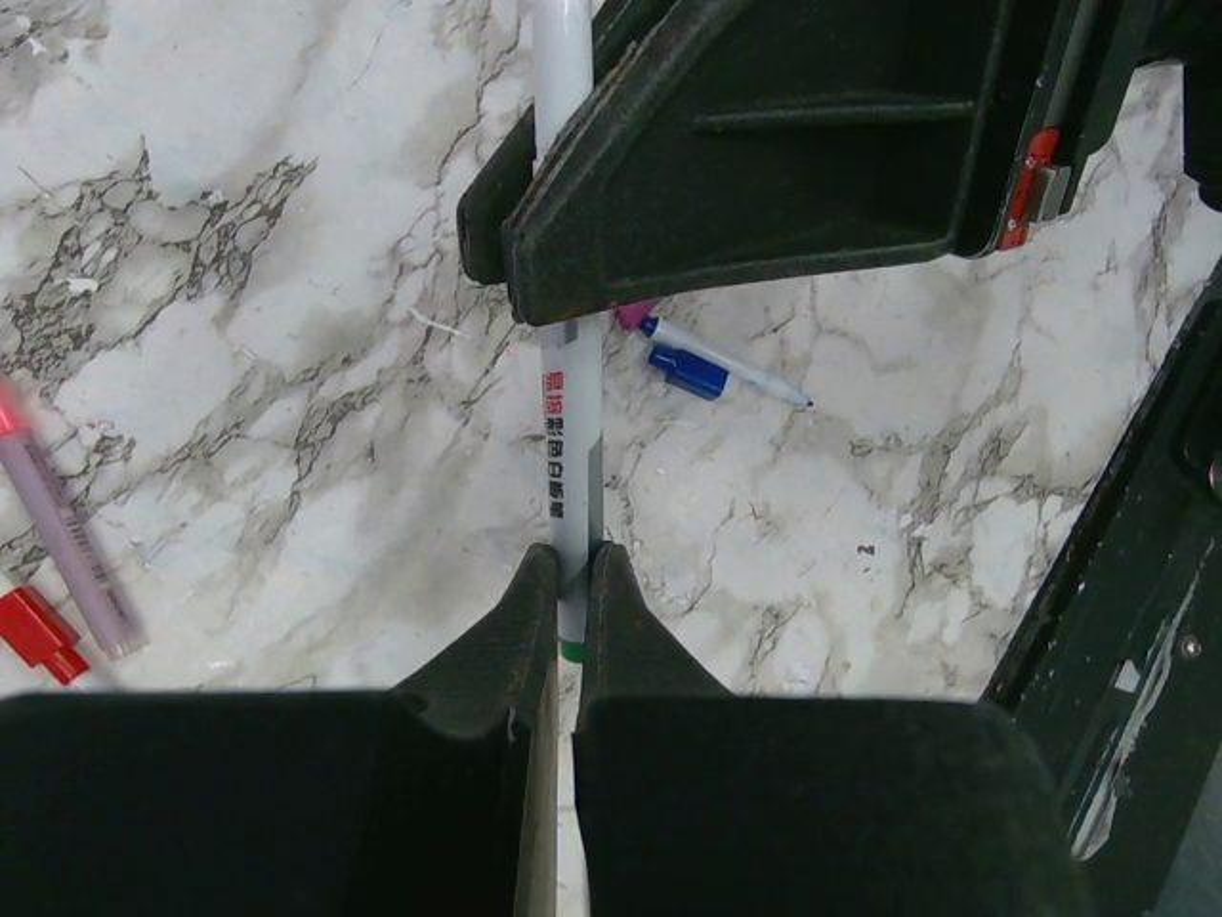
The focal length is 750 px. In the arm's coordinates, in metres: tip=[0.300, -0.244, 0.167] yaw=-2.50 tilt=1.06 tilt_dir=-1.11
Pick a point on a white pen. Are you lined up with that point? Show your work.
White pen: pixel (569, 421)
Going straight down, the gripper lands at: (483, 573)
Error right in the picture: about -0.008 m, after correcting for the viewing angle (in raw pixels, the point is right of the landing spot)
Error up in the picture: about 0.024 m
Picture right, in the arm's axes = (cos(yaw), sin(yaw)) = (cos(-2.50), sin(-2.50)) = (-0.801, -0.598)
Picture up, in the arm's axes = (-sin(yaw), cos(yaw)) = (0.598, -0.801)
Move = error right * picture right + error up * picture up = -0.008 * (-0.801, -0.598) + 0.024 * (0.598, -0.801) = (0.021, -0.014) m
New position = tip + move = (0.300, -0.244) + (0.021, -0.014) = (0.321, -0.258) m
Distance to move = sqrt(0.021^2 + (-0.014)^2) = 0.025 m
Lined up (within 0.02 m)? 0.025 >= 0.02, so no
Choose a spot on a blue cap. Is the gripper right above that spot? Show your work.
Blue cap: pixel (713, 375)
Going straight down, the gripper lands at: (483, 573)
Error right in the picture: about 0.093 m
Error up in the picture: about 0.083 m
Picture right, in the arm's axes = (cos(yaw), sin(yaw)) = (cos(-2.50), sin(-2.50)) = (-0.801, -0.598)
Picture up, in the arm's axes = (-sin(yaw), cos(yaw)) = (0.598, -0.801)
Move = error right * picture right + error up * picture up = 0.093 * (-0.801, -0.598) + 0.083 * (0.598, -0.801) = (-0.025, -0.122) m
New position = tip + move = (0.300, -0.244) + (-0.025, -0.122) = (0.275, -0.366) m
Distance to move = sqrt((-0.025)^2 + (-0.122)^2) = 0.125 m
Lined up (within 0.02 m)? 0.125 >= 0.02, so no
